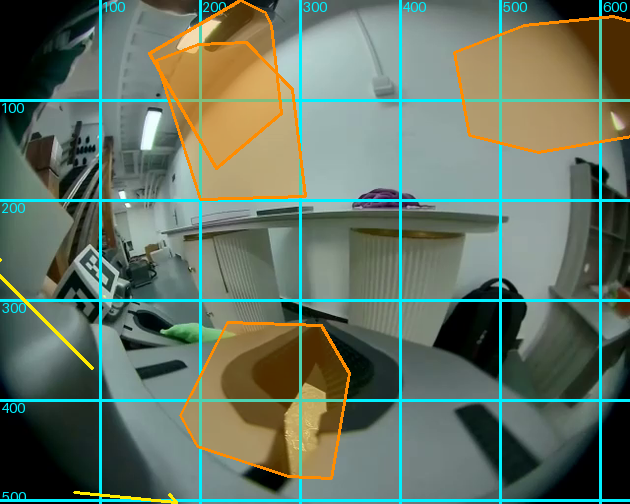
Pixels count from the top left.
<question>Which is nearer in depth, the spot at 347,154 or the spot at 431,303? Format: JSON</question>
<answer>{"estimate": "spot at 431,303"}</answer>
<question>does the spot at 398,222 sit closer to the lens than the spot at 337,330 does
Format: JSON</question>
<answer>{"estimate": false}</answer>
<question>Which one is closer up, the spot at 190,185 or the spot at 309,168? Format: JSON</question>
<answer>{"estimate": "spot at 309,168"}</answer>
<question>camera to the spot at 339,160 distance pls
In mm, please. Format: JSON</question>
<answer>{"estimate_mm": 646}</answer>
